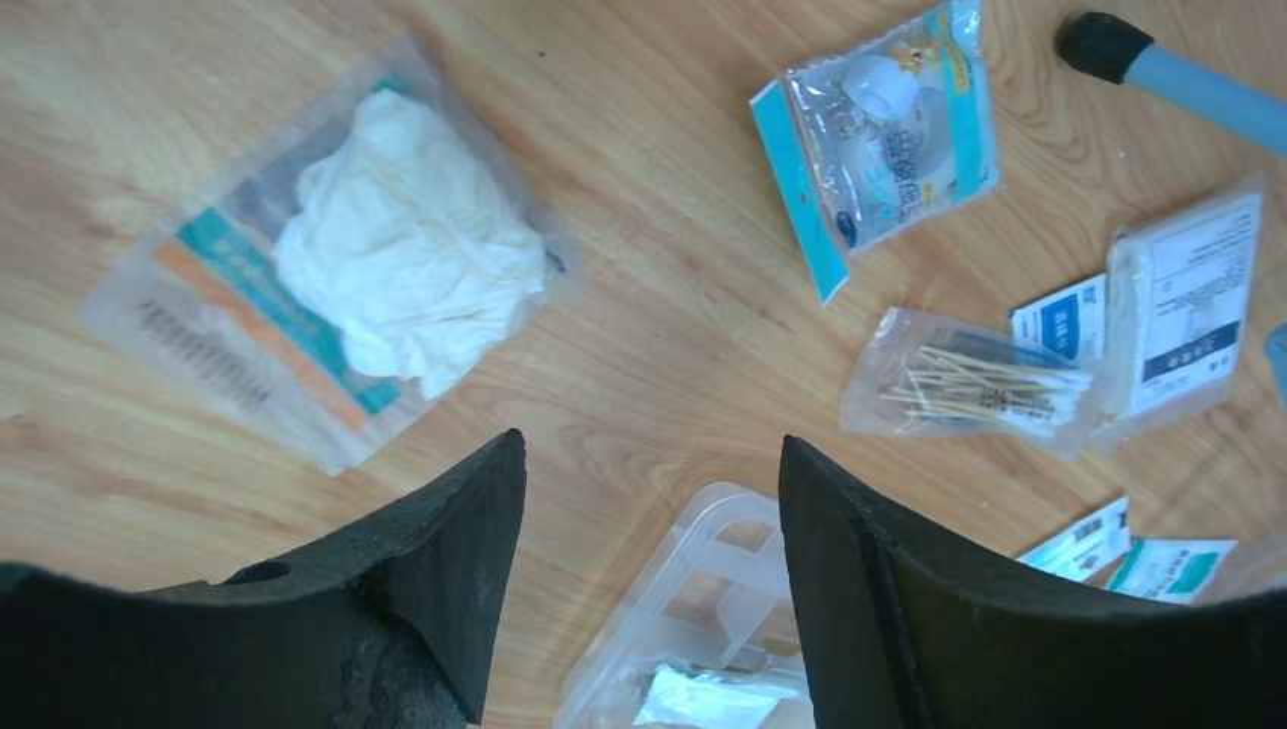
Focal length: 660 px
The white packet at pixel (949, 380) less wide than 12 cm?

Yep.

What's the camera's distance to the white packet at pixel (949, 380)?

29.7 cm.

